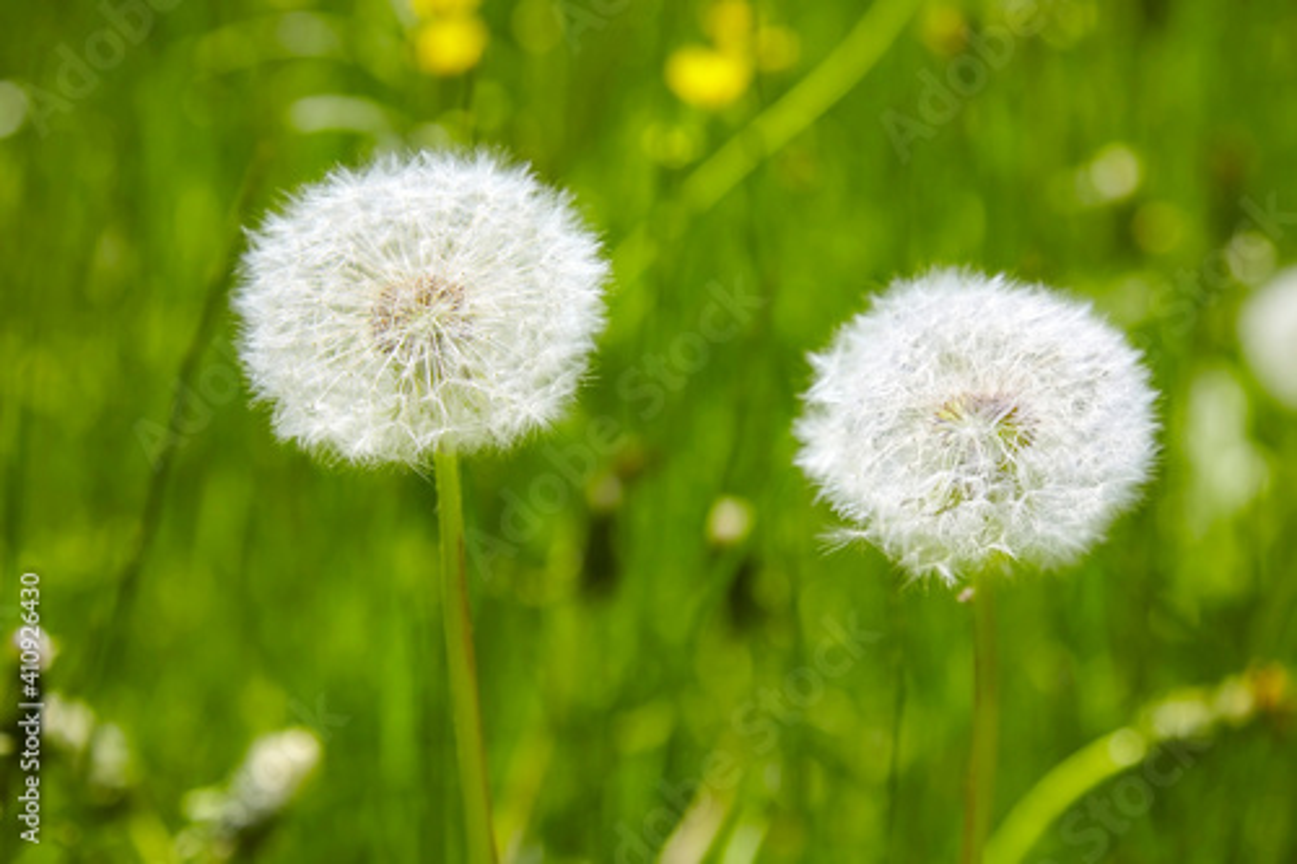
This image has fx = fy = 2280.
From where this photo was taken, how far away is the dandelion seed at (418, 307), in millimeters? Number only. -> 307
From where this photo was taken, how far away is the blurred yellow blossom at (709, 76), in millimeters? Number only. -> 541
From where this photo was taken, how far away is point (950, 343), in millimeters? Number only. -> 313
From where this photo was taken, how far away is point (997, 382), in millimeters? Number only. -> 306
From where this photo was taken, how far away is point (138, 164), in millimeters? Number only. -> 613
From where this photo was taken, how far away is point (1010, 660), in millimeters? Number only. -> 459
